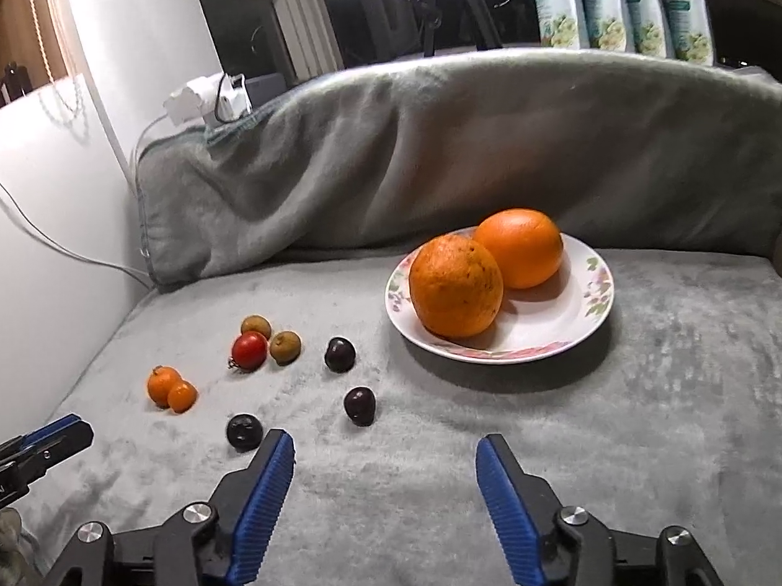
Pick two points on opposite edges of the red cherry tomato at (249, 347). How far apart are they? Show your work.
Real span ≈ 3.4 cm
Opposite edges: (245, 370), (253, 331)
Apparent span = sqrt((253 - 245)^2 + (370 - 331)^2) = 40 px
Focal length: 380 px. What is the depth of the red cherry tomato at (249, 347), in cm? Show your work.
Depth = focal length * real span / apparent span = 380 * 3.4 / 40 = 32.3 cm
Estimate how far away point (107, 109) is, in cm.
38.4
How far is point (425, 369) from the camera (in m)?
0.27
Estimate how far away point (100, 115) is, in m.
0.38
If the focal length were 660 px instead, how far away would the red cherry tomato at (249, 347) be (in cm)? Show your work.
Depth = focal length * real span / apparent span = 660 * 3.4 / 40 = 56.1 cm
